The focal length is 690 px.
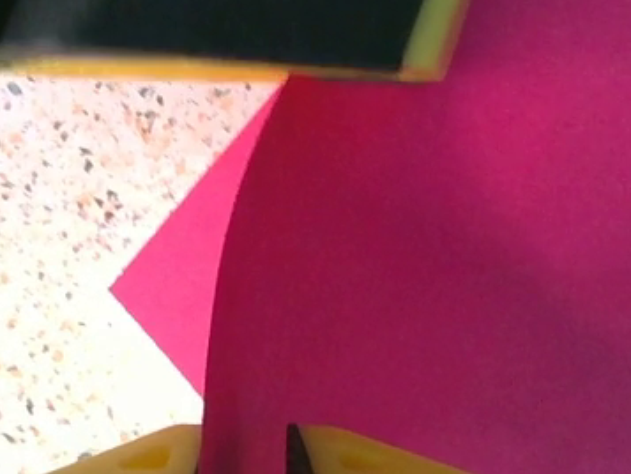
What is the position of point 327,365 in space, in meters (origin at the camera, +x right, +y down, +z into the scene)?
(0.002, 0.025, 0.138)

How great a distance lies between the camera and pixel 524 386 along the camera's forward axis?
0.130 m

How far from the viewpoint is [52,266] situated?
15.8 cm

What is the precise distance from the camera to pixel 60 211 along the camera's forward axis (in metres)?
0.157

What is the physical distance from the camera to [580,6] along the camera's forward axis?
12.9 cm

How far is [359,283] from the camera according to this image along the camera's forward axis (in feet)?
0.452

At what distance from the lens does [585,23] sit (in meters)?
0.128

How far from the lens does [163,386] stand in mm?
149

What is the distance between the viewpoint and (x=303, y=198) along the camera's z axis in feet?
0.462

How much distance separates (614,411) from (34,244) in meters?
0.126

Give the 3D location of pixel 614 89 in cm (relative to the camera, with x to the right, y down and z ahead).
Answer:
(5.3, -2.6, 12.7)

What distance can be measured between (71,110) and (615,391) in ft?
0.415

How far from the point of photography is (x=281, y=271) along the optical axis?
0.463 feet

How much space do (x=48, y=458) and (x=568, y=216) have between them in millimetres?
123

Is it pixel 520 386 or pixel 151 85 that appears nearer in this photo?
pixel 520 386

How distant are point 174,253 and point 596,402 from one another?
0.086m

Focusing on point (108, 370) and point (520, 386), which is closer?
point (520, 386)

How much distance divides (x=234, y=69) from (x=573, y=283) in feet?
0.289

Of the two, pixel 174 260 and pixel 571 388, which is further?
pixel 174 260

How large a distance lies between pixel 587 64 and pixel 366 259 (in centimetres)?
5.3

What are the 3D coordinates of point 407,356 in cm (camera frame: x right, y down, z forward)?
(1.7, 2.3, 13.5)
